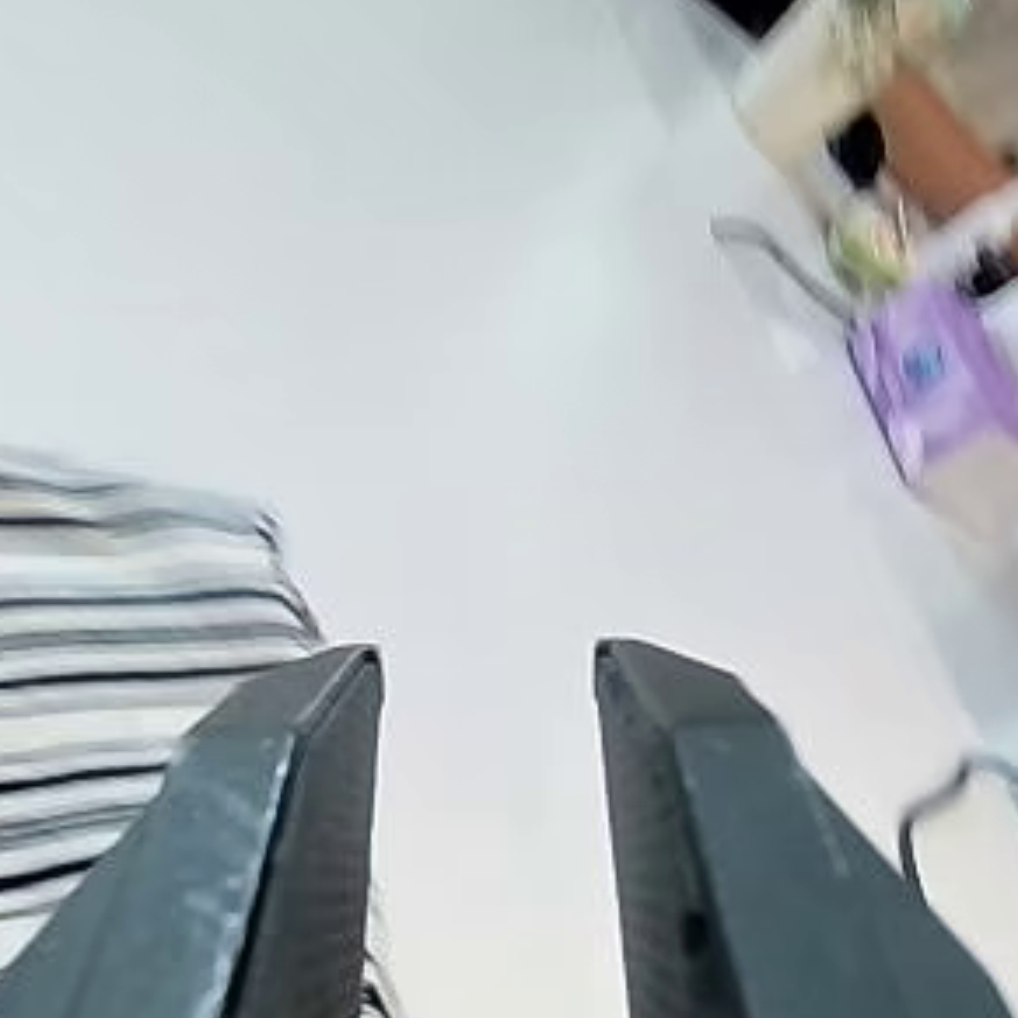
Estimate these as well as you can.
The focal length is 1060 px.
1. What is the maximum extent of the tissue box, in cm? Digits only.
16.1
